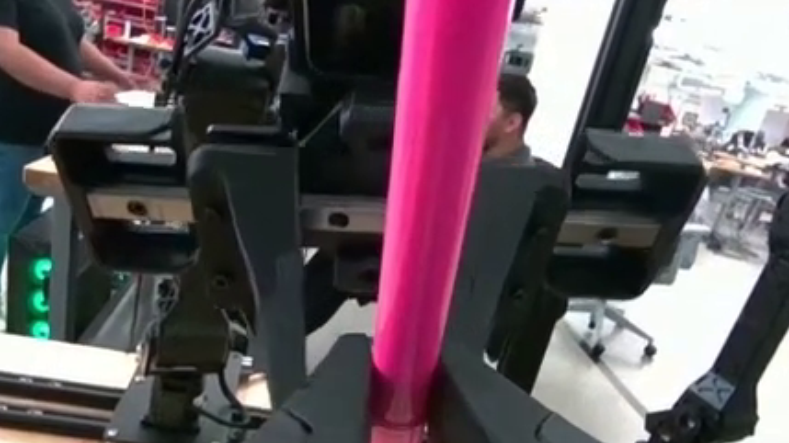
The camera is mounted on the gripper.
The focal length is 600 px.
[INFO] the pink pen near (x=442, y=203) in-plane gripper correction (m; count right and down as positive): [+0.001, -0.037]
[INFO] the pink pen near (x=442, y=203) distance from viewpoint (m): 0.074
